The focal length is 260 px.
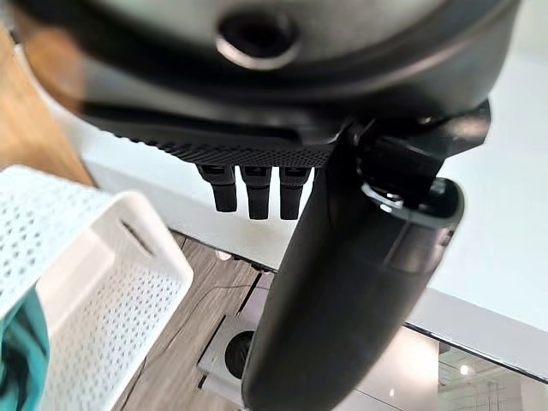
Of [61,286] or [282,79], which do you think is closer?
[282,79]

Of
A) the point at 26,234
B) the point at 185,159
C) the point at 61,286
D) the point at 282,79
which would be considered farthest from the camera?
the point at 61,286

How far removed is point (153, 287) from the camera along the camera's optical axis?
0.416m

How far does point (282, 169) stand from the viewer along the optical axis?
0.129m

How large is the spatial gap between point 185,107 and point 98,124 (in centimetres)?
2.4

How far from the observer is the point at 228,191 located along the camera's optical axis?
158 mm

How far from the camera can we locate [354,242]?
5.2cm

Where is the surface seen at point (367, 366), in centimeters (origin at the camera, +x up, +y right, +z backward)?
(-3.7, 2.0, -6.4)

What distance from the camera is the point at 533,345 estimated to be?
0.945 feet

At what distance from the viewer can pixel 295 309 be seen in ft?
0.202

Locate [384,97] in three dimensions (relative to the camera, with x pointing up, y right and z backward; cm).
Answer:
(2.1, 1.8, -4.7)

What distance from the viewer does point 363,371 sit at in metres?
0.064

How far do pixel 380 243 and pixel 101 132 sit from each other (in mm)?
407

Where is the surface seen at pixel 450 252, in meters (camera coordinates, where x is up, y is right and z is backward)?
(-0.041, 0.181, -0.286)

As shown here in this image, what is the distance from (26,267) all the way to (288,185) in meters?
0.222

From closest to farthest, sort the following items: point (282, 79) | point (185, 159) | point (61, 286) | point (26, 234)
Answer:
point (282, 79), point (185, 159), point (26, 234), point (61, 286)

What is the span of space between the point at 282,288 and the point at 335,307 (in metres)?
0.015

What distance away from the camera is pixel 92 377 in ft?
1.165

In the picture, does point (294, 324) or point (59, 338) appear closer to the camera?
point (294, 324)

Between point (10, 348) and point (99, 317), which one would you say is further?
point (99, 317)

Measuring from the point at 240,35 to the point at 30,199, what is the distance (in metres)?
0.301

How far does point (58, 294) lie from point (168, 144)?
0.440 meters

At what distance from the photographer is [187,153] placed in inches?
3.07
